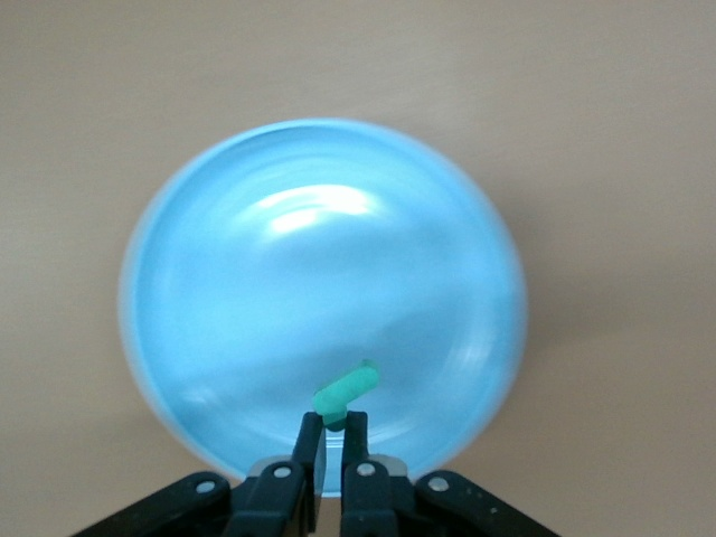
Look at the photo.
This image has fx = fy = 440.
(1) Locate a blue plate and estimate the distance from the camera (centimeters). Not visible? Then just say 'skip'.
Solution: [225, 337], 23.7 cm
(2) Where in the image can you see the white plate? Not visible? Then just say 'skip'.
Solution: skip
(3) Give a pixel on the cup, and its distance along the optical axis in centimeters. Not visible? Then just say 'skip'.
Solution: skip
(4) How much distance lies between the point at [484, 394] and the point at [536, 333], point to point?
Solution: Roughly 4.8 cm in a straight line.
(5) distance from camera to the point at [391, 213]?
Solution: About 22.4 cm from the camera.
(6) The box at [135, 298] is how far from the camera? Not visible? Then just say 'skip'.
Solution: skip
